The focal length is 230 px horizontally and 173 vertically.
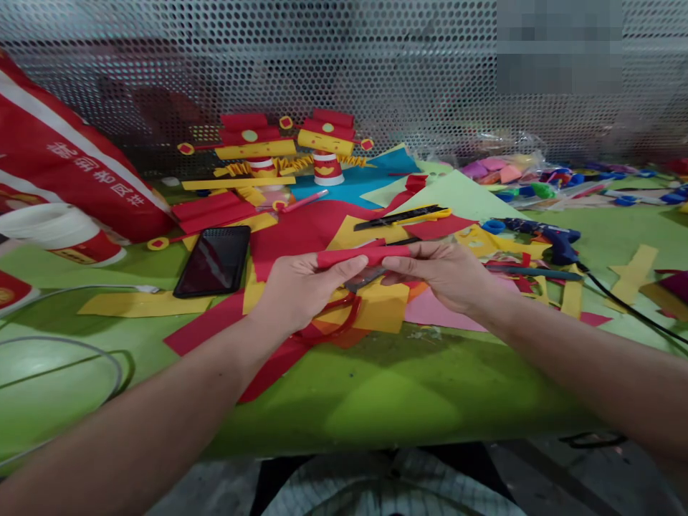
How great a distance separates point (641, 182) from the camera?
50.4 centimetres

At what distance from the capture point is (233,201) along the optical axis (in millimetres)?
421

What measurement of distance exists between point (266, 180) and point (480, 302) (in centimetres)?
49.0

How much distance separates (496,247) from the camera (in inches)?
12.03

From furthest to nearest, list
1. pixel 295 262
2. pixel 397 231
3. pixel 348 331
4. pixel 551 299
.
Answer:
1. pixel 397 231
2. pixel 551 299
3. pixel 348 331
4. pixel 295 262

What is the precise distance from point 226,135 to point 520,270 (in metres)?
0.569

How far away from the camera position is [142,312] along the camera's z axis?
0.907 feet

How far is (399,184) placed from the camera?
484 mm

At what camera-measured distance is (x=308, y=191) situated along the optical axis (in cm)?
49.0

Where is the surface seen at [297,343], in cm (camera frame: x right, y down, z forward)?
(-4.7, 11.8, 23.4)

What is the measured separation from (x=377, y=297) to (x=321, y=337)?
0.088 meters

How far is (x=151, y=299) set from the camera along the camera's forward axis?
0.962 feet

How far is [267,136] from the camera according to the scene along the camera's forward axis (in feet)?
1.455

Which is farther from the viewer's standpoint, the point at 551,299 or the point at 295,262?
the point at 551,299

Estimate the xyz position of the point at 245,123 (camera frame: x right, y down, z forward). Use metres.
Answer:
(-0.177, -0.323, 0.425)

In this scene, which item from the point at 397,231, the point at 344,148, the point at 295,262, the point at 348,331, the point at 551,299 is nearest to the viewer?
the point at 295,262

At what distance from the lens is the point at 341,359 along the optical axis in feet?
0.723

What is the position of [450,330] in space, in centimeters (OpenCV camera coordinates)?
(11.9, 10.6, 24.2)

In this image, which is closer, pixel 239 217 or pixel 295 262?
pixel 295 262

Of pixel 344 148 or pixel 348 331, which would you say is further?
pixel 344 148

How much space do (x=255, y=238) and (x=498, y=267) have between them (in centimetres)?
37.6

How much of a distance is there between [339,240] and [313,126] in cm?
30.0

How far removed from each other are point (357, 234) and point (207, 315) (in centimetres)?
25.6
